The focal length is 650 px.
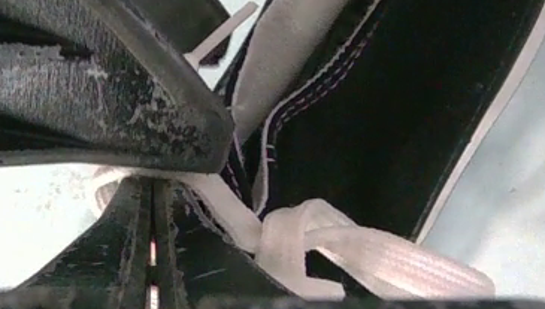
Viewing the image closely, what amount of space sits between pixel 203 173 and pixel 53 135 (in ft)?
0.105

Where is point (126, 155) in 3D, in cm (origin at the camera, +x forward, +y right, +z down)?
(11.7, -2.7, 0.0)

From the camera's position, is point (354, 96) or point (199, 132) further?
point (354, 96)

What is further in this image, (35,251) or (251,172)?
(35,251)

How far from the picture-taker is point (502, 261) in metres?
0.188

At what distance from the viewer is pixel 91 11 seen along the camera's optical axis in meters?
0.099

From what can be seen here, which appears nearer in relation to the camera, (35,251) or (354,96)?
(354,96)

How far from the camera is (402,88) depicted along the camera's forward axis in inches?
5.86

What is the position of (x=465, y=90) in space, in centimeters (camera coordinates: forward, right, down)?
(15.2, 4.2, -1.5)

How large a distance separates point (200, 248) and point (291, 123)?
0.194ft

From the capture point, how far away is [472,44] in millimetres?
146

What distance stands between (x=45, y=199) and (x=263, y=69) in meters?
0.128

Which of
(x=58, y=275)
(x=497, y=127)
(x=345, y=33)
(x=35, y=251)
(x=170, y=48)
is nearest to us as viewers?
(x=58, y=275)

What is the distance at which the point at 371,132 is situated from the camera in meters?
0.153

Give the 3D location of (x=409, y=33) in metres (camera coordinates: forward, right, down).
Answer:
(0.140, 0.028, -0.026)

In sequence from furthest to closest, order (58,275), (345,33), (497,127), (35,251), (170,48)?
1. (35,251)
2. (497,127)
3. (345,33)
4. (170,48)
5. (58,275)

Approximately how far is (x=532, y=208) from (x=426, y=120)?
49 mm

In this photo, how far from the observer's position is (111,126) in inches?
4.44

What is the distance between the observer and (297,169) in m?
0.151

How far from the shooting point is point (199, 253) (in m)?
0.093

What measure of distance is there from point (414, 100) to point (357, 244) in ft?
0.113

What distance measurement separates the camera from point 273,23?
14.4cm

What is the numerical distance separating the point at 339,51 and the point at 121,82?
54 mm
